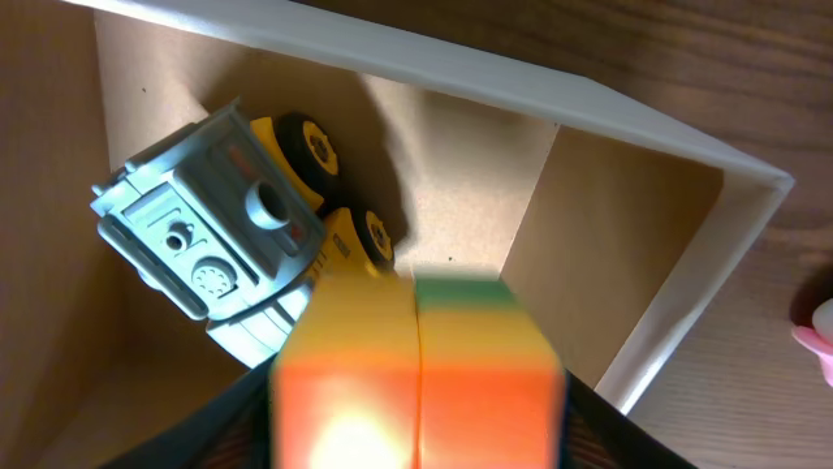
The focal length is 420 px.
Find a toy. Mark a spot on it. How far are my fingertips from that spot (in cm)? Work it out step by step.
Where the fingertips would meet: pixel (411, 388), depth ≈ 9.5 cm
Toy: pixel (232, 220), depth ≈ 11.9 cm
Ahead = object depth − fingertip depth = 11.9 − 9.5 = 2.4 cm
Right of the fingertips ≈ -5.1 cm
Down from the fingertips ≈ -3.8 cm
Straight-line distance = √(ahead² + right² + down²) = √(2.4² + (-5.1)² + (-3.8)²) = 6.8 cm
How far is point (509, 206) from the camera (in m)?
0.193
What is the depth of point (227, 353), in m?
0.227
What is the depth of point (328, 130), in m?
0.174
